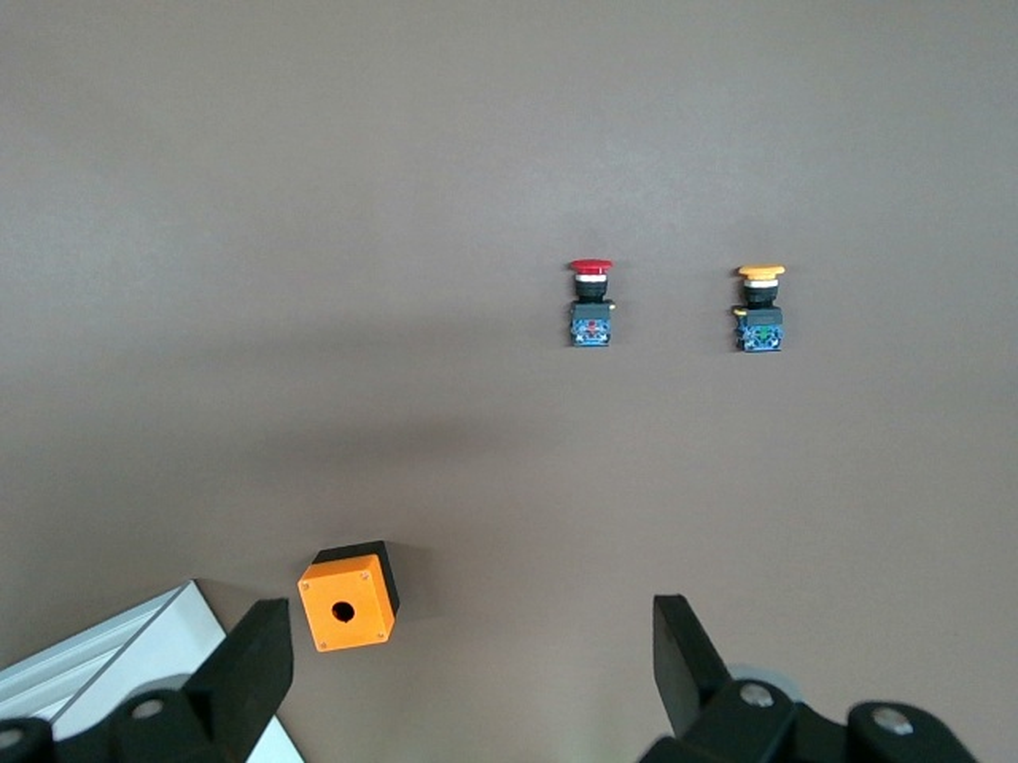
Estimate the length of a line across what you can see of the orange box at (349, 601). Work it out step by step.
Physical size ≈ 9.8 cm
Endpoints: (339, 547), (358, 645)
Size in pixels = √((358 − 339)² + (645 − 547)²) = 100 px
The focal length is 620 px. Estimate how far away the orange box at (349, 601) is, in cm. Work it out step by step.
Distance from the camera = focal length × physical size / size in pixels = 620 × 9.8 / 100 = 60.8 cm
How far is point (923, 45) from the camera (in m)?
0.53
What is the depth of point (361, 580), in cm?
57.8
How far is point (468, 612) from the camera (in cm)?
65.1
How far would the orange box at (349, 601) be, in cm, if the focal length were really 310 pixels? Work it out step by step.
Distance from the camera = focal length × physical size / size in pixels = 310 × 9.8 / 100 = 30.4 cm
